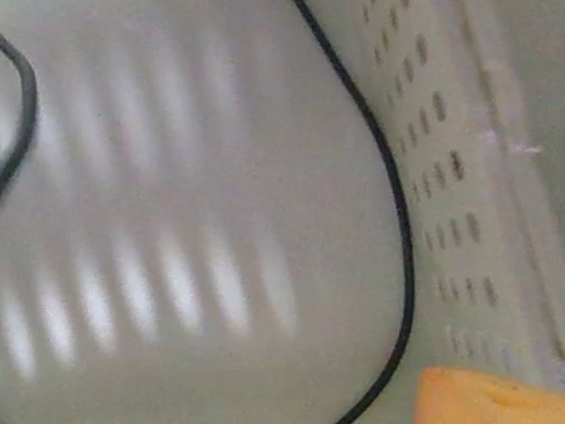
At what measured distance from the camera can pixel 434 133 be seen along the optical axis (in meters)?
0.18

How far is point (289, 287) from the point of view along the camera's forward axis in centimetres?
22.4

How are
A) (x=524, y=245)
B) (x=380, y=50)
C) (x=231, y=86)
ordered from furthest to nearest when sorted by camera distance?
(x=231, y=86), (x=380, y=50), (x=524, y=245)

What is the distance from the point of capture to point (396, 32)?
186 millimetres

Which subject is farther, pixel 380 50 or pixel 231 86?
pixel 231 86

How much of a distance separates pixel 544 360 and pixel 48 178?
17.1cm

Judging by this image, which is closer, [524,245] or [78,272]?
[524,245]

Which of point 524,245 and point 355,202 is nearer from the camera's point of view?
point 524,245

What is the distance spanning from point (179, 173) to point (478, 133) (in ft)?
0.38

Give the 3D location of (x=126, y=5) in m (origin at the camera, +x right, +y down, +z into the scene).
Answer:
(-0.059, -0.079, 0.237)

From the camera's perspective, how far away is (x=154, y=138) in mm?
232

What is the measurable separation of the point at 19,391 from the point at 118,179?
0.275 feet

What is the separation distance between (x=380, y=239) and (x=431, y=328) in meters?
0.03

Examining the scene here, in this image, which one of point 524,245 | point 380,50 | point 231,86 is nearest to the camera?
point 524,245

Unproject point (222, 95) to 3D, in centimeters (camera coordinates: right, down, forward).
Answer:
(-2.2, -4.2, 23.1)

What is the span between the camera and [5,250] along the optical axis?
23.1 cm

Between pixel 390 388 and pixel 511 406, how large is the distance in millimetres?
141

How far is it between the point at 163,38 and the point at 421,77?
0.11 metres

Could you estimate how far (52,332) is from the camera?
0.23 metres

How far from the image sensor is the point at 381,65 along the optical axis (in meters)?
0.21

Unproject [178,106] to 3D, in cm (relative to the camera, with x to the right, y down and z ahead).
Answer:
(-3.8, -3.8, 23.2)

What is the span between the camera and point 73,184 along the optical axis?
23.2cm

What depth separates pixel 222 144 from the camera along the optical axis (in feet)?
0.75
